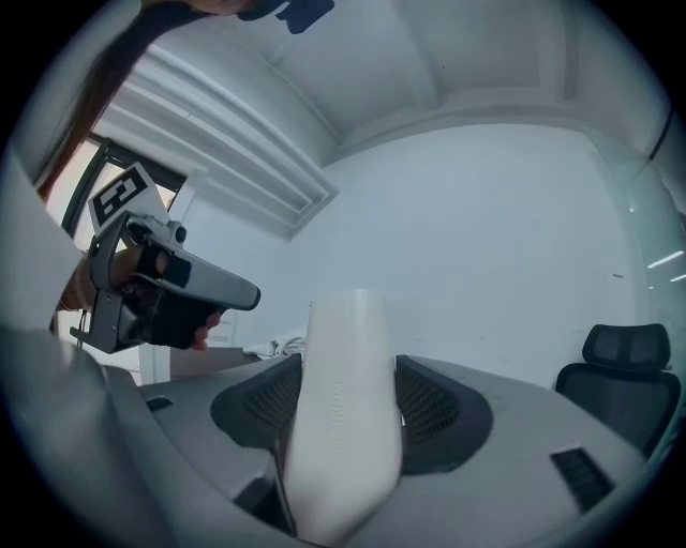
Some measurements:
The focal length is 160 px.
- Pixel x=210, y=282 is how far from pixel x=240, y=201? Report lengths in cm.
- 157 cm
- distance pixel x=422, y=295 and pixel x=351, y=219
Report lengths in cm.
- 77 cm
- So how far away from us is pixel x=240, y=201 in this picture? Report lengths in cm.
- 125 cm
- For this image, determine the depth of pixel x=253, y=344. Report lengths in cm.
- 135 cm
- Pixel x=210, y=282 and pixel x=422, y=295: which is further from the camera?
- Pixel x=422, y=295
- Pixel x=283, y=252 vs pixel x=351, y=219, which is nearer the lens?
- Pixel x=351, y=219
